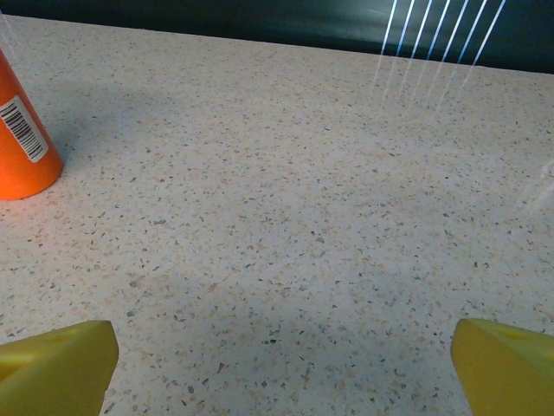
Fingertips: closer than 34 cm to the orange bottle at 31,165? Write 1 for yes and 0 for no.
1
